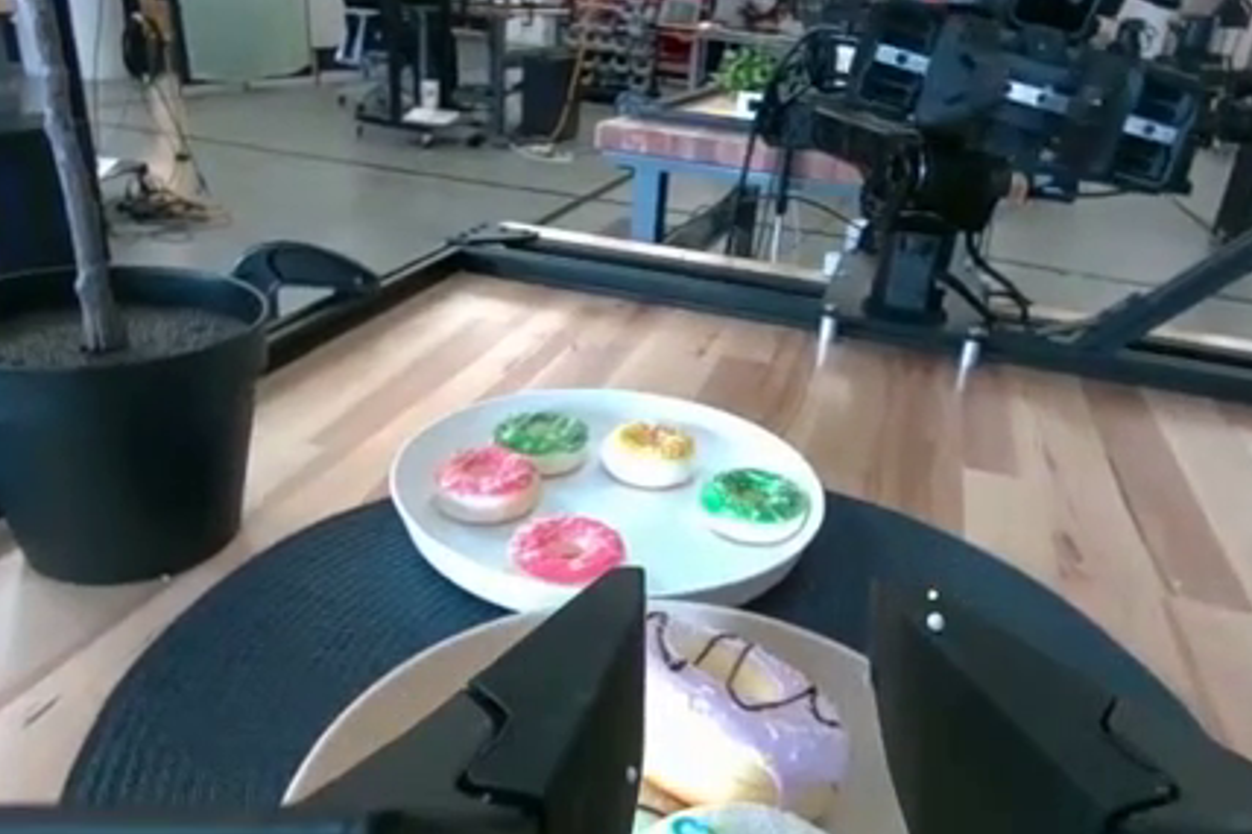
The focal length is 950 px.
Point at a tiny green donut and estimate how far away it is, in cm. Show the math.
Location: (753, 496)
Edge pixels: (700, 496), (805, 496)
Size in pixels = 805 - 700 = 105 px
Actual size ~ 4.9 cm
Distance from the camera = focal length * actual size / size in pixels = 950 * 4.9 / 105 = 44.3 cm
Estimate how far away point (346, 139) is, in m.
4.965
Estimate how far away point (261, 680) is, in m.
0.322
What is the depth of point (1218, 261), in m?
0.673
